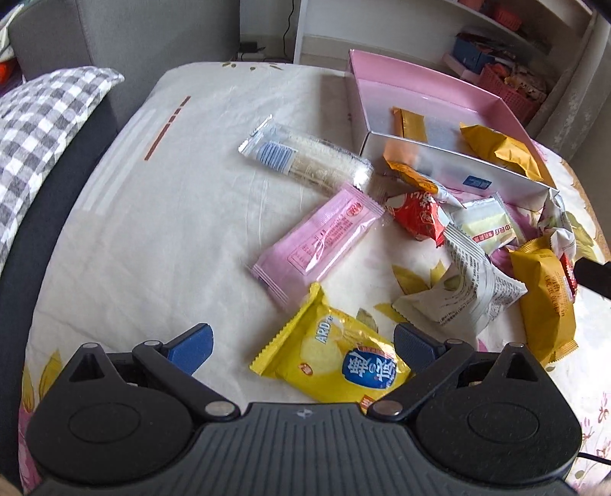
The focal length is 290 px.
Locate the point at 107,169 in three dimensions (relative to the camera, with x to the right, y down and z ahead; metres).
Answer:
(-0.192, -0.088, 0.221)

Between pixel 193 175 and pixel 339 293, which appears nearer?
pixel 339 293

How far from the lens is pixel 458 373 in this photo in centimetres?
7.4

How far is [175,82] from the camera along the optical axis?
0.290m

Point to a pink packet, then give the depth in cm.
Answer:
(320, 244), 18.4 cm

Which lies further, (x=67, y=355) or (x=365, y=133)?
(x=365, y=133)

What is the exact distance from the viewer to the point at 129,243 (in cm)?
19.2

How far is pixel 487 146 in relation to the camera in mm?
248

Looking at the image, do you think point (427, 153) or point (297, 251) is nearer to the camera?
point (297, 251)

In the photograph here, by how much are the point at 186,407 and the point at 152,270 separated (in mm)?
149

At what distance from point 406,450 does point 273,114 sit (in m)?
0.299

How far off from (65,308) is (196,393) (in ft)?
0.597

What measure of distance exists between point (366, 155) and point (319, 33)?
3.507ft

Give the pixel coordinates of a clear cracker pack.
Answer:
[305, 160]

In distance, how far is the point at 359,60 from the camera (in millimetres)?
303

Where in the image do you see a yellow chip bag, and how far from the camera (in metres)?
(336,361), 0.150 metres

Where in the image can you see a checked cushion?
(42, 126)

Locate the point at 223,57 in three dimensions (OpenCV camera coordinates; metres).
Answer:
(-0.260, -0.664, 0.732)

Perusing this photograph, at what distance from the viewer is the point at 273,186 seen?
22.9 centimetres

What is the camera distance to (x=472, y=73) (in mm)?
765

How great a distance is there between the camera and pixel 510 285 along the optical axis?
0.513 feet
